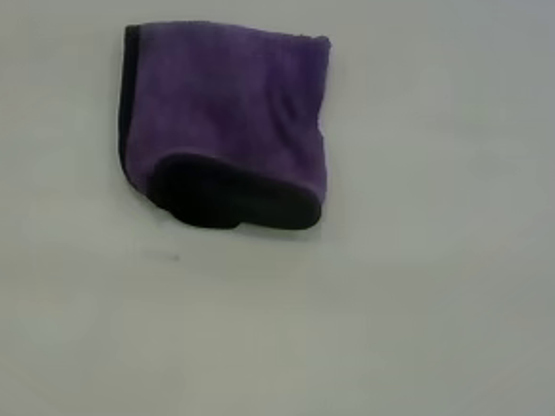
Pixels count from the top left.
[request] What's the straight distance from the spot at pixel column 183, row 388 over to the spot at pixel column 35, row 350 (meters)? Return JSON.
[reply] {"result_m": 0.072}
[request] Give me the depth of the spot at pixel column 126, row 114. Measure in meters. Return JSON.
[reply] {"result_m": 0.588}
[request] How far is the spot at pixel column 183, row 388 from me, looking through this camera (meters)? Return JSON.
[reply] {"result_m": 0.517}
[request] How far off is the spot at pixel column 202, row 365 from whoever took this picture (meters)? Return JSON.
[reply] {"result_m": 0.524}
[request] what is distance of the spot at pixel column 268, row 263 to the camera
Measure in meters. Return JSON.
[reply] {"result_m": 0.559}
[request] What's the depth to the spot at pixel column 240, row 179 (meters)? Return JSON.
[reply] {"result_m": 0.550}
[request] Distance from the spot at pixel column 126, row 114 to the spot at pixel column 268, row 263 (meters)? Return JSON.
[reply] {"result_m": 0.108}
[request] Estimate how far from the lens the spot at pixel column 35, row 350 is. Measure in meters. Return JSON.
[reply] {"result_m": 0.525}
